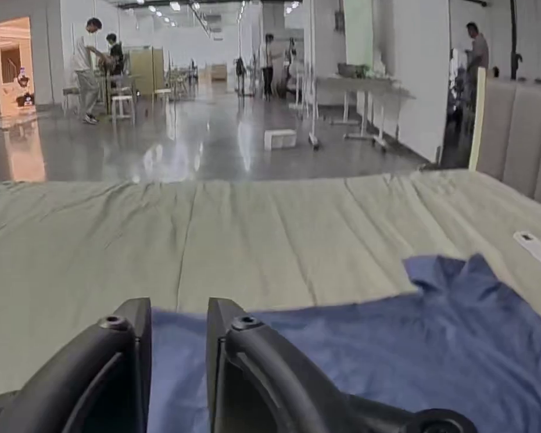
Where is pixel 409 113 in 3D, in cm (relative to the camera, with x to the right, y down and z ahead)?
(148.6, -98.0, 319.9)

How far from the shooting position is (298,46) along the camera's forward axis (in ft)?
22.009

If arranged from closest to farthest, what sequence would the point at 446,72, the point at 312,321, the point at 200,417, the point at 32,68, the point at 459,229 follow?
the point at 200,417 → the point at 312,321 → the point at 459,229 → the point at 446,72 → the point at 32,68

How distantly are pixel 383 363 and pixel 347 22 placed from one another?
474.0 centimetres

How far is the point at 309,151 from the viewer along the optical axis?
3.344 meters

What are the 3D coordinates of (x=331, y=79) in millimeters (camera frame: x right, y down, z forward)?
(679, -1355, 3207)

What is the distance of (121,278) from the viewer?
21.16 inches

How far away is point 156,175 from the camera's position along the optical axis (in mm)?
2597

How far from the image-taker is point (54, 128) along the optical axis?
4186mm

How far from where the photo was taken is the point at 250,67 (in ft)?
22.139

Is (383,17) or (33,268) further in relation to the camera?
(383,17)

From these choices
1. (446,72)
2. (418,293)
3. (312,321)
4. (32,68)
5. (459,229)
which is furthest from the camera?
(32,68)

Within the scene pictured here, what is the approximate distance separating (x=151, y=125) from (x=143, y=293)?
14.511 ft

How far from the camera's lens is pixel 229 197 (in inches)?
35.84

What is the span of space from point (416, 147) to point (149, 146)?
2.843 metres

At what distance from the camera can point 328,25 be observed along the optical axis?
5.209 m

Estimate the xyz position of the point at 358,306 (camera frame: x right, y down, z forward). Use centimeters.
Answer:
(14.5, 14.5, 52.3)

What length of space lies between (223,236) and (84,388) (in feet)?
2.158

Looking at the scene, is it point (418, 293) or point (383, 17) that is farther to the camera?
point (383, 17)

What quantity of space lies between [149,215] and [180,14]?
713.3 cm

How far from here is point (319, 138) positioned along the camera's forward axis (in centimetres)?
383.8

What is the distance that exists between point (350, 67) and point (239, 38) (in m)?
4.100
